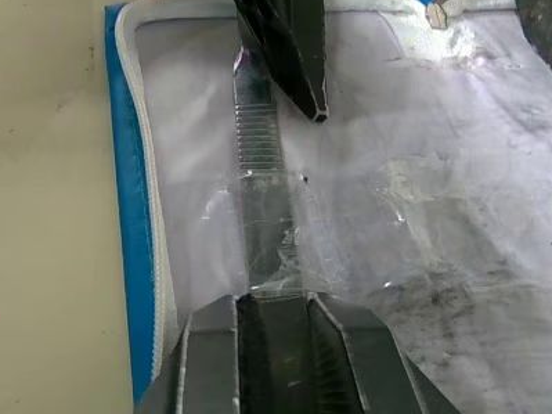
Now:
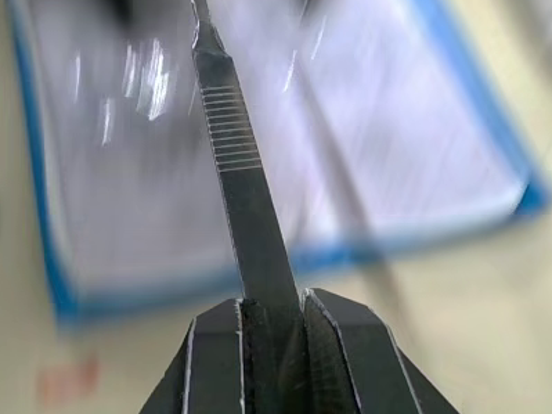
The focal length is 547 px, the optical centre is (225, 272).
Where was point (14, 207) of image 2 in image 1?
[103, 402]
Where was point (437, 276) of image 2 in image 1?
out of view
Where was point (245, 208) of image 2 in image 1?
moved
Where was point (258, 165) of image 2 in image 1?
moved
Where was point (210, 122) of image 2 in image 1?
moved
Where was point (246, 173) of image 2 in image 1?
moved
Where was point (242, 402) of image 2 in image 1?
on the gripper
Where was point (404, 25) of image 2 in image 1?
out of view
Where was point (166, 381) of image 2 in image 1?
on the gripper
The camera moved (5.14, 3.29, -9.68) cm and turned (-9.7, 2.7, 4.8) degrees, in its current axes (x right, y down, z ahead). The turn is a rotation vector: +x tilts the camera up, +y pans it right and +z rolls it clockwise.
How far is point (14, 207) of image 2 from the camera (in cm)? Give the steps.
In image 1: (103, 402)
Lens distortion: small
Corrected for the turn = (103, 402) rotated by (9.7, -2.7, -4.8) degrees = (87, 319)
Parallax in y = 319 - 207 = 112 px
Pixels from centre = 319 - 272 = 47 px
Depth = (focal length · move down - pixels from centre · move ahead) / parallax = (547 · 3.29 - 47 · (-9.68)) / 112 = (1799.63 - (-454.96)) / 112 = 2254.59 / 112 = 20.1 cm
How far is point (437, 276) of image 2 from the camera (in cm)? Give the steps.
In image 1: out of view, so can't triangulate
Estimated depth ≈ 19.4 cm
